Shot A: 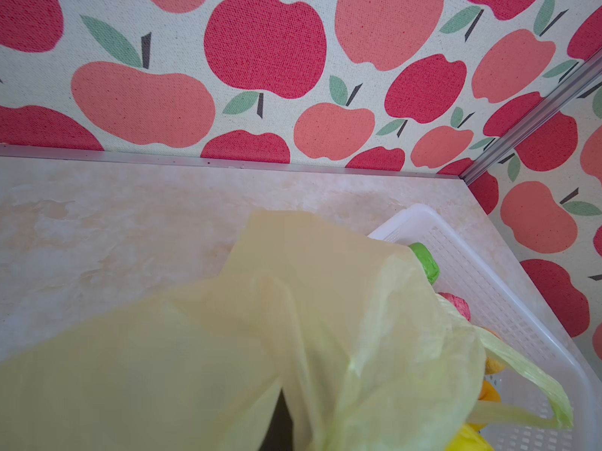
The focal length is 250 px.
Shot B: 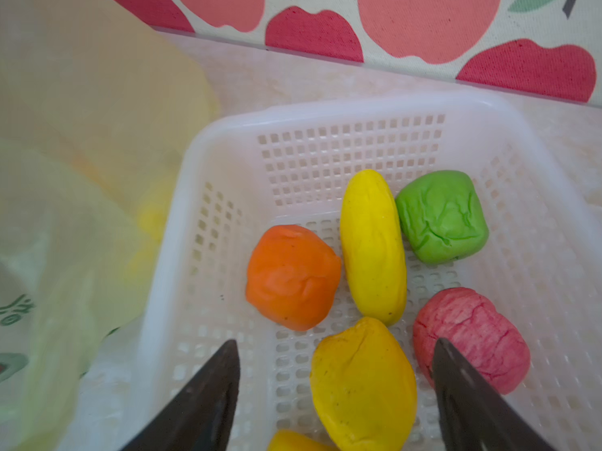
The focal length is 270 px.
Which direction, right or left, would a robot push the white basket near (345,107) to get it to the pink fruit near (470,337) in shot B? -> right
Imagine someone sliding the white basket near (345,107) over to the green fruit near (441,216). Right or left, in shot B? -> right
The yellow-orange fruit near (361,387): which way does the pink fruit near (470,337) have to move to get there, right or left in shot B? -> left
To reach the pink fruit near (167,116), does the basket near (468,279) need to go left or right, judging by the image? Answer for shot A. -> left
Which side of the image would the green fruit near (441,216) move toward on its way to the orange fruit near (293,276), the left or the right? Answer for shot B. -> left
